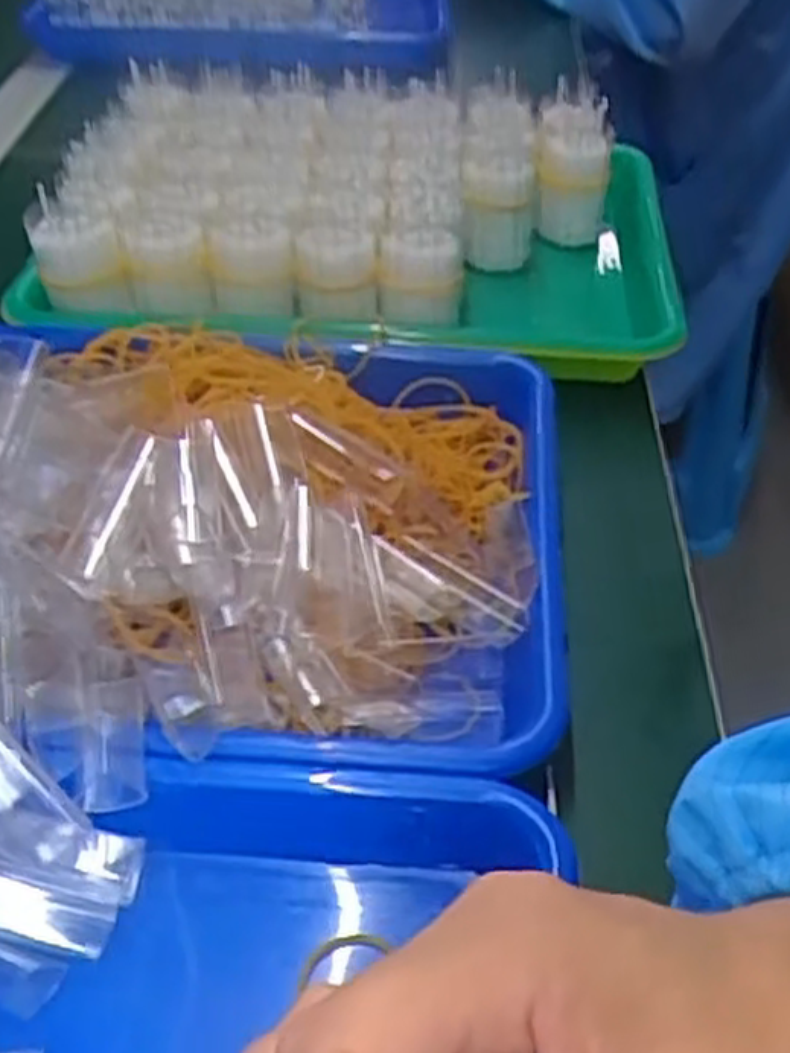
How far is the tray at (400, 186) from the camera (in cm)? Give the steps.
Edges: (26, 211), (676, 280)
Actual span ≈ 36.2 cm
Apparent span = √((676 − 26)² + (280 − 211)²) = 654 px
Focal length ≈ 1110 px
Distance from the camera = focal length × actual span / apparent span = 1110 × 36.2 / 654 = 61.4 cm
